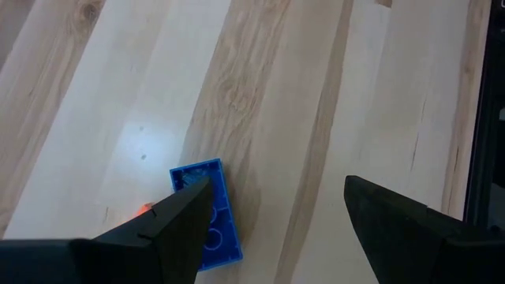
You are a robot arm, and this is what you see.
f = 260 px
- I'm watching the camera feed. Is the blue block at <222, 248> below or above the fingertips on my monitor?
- In the picture, the blue block at <222, 248> is below the fingertips.
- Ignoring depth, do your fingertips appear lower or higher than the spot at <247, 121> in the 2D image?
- In the 2D image, the fingertips appear lower than the spot at <247, 121>.
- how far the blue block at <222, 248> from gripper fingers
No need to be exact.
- Close to 7 cm.
